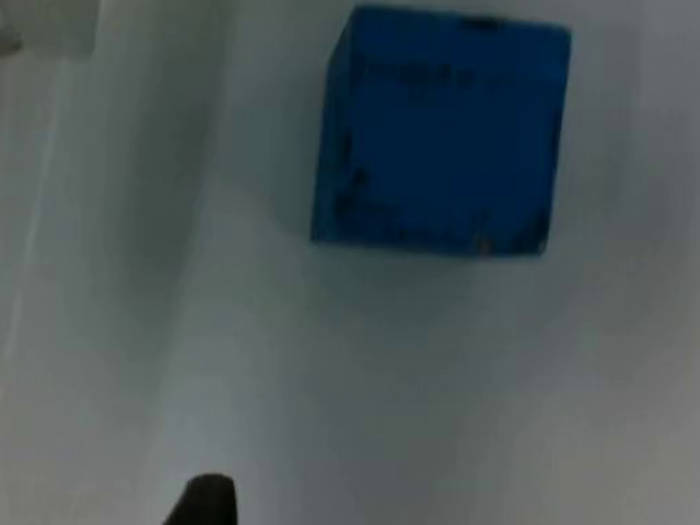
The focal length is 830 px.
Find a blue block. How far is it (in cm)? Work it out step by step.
Pixel: (441, 136)
Endpoints: (429, 250), (454, 14)
Apparent size = sqrt((454 - 429)^2 + (250 - 14)^2) = 237 px
True size ≈ 5.3 cm
Depth = focal length * true size / apparent size = 830 * 5.3 / 237 = 18.6 cm
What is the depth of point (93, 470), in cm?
23.8
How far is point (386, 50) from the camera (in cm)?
18.7
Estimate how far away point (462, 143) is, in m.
0.188
